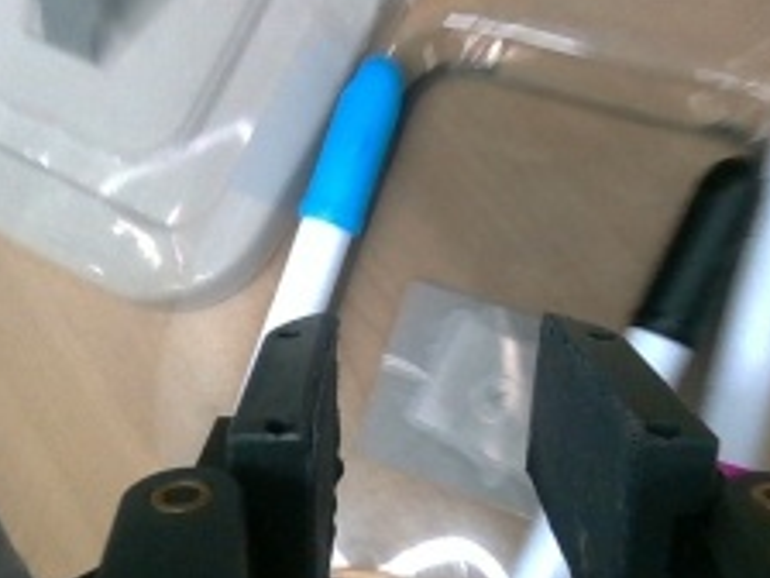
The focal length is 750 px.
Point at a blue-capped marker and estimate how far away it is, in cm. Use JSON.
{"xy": [335, 201], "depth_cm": 19.9}
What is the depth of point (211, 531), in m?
0.067
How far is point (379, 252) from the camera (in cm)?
21.1
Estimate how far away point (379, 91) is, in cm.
19.8
